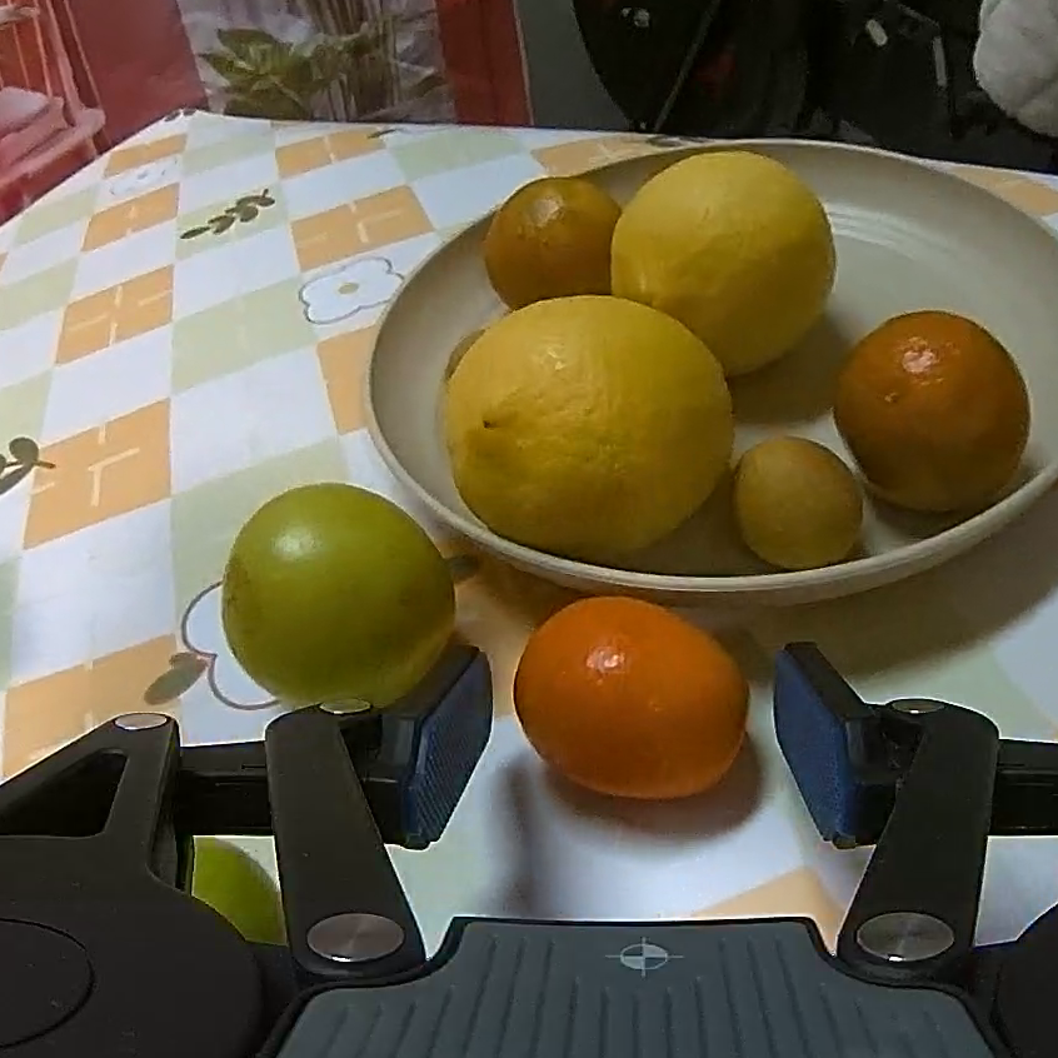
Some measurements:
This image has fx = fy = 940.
Query: Is it true that the small yellow fruit at pixel x=797, y=499 is anywhere but the right half of the image?
Options: no | yes
Result: no
Query: If the orange at pixel x=629, y=697 and the small yellow fruit at pixel x=797, y=499 swapped places, on which side of the small yellow fruit at pixel x=797, y=499 would the orange at pixel x=629, y=697 then be in the image, left or right?
Options: left | right
Result: right
Query: When the wrist drifts right in the image from above the orange at pixel x=629, y=697, is it going away from or toward the green fruit at pixel x=338, y=595?
Options: toward | away from
Result: away from
